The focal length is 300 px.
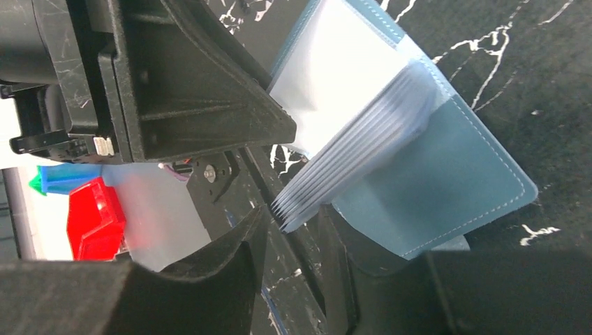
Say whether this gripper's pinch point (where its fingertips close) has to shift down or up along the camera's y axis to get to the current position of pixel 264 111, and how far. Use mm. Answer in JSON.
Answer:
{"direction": "up", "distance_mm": 48}

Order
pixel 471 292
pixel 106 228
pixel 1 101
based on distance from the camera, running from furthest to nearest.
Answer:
1. pixel 106 228
2. pixel 1 101
3. pixel 471 292

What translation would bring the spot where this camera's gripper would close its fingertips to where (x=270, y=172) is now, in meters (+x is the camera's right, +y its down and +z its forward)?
(-0.016, -0.016, 0.124)

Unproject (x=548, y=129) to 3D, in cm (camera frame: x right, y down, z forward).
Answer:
(10.7, -1.8, 12.8)

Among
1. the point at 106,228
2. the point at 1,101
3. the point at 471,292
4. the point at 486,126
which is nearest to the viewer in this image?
the point at 471,292

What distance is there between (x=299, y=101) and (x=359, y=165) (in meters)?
0.073

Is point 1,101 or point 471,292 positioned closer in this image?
point 471,292

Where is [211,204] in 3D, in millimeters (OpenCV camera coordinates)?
(-100, 40, 353)

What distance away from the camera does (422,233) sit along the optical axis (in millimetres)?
165

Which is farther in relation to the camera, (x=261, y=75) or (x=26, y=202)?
(x=26, y=202)

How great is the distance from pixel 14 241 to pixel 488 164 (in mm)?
2482

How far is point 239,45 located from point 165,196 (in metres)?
0.348

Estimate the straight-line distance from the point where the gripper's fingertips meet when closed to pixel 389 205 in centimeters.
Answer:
6.6

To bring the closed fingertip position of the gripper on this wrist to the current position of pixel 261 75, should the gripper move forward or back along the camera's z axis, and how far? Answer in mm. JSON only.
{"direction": "forward", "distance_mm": 39}

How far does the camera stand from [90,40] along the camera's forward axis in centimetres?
11.3

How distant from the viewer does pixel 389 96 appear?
124 millimetres

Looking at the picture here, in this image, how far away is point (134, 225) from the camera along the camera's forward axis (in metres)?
0.602

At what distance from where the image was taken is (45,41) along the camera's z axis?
0.113 m

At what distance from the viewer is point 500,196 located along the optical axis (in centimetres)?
13.9

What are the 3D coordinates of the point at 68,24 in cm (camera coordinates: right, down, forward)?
(-7.9, -5.1, 10.4)

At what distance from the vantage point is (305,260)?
0.259 meters

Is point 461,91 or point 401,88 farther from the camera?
point 461,91

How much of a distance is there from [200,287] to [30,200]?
234.8cm

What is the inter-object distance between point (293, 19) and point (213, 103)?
0.387ft

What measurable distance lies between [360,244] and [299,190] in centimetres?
6.8

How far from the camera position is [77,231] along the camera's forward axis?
704mm

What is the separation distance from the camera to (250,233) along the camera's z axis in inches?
3.94
